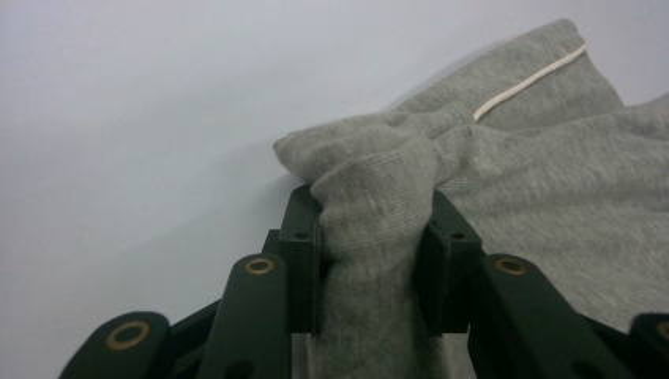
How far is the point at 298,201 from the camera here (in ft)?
0.31

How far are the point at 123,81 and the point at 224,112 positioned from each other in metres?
0.04

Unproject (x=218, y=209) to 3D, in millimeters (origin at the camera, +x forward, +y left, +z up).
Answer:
(121, 41, -7)

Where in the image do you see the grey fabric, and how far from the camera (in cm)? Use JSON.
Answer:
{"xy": [379, 213], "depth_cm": 8.1}

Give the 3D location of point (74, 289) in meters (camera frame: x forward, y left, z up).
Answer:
(0.103, 0.079, -0.030)

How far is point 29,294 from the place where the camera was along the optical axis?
10.1 cm

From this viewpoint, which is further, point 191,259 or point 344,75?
point 344,75

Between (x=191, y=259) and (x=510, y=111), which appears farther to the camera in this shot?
(x=510, y=111)

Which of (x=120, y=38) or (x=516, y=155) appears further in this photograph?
(x=120, y=38)

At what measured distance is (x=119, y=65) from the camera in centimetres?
14.4

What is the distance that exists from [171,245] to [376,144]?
0.249ft

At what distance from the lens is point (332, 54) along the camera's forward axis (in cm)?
16.6

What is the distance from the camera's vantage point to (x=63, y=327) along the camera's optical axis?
9.8cm

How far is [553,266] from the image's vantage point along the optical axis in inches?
4.51

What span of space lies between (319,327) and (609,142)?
146 mm

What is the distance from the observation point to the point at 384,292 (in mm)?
82

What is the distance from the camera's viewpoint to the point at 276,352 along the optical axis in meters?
0.05

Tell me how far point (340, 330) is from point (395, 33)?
0.15 m
